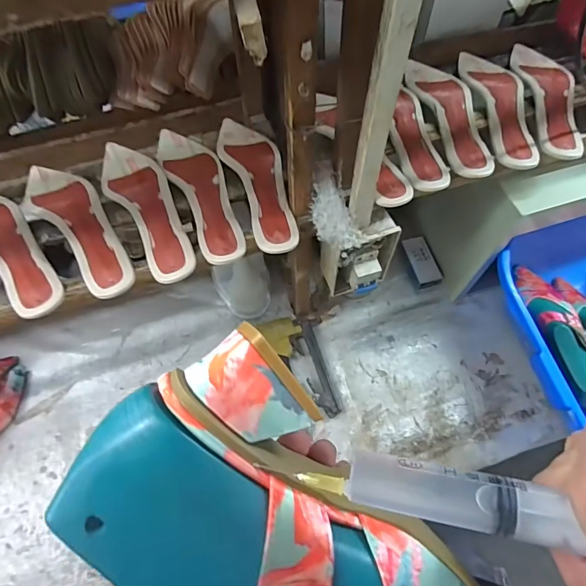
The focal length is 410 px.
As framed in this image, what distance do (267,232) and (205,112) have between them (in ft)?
0.81

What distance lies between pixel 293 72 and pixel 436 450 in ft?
2.00

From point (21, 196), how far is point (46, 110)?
0.439 feet

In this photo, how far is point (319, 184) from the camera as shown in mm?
494

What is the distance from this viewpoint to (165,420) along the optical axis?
168 mm

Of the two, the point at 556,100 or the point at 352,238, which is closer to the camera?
the point at 352,238

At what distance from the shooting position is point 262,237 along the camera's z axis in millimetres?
504

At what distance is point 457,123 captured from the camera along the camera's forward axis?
0.55 metres

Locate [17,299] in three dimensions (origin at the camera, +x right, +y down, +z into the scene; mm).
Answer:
(-308, 8, 454)

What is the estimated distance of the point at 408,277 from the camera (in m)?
0.81

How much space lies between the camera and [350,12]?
0.33 metres

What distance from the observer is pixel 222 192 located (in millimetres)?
532

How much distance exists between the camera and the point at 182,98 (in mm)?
619

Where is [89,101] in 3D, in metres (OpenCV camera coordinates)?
(-0.292, -0.275, 0.582)

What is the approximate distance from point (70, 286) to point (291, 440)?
0.36 m

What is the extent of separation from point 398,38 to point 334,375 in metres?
0.55

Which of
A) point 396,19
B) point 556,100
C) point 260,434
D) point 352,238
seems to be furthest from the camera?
point 556,100

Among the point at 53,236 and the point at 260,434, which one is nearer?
the point at 260,434

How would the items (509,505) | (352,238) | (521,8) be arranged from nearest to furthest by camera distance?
1. (509,505)
2. (352,238)
3. (521,8)

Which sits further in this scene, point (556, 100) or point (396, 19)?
point (556, 100)

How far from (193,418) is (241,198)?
41.2cm

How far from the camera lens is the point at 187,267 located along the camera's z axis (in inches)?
18.85

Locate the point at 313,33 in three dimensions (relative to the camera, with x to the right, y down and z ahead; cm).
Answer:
(1.7, -21.1, 33.0)
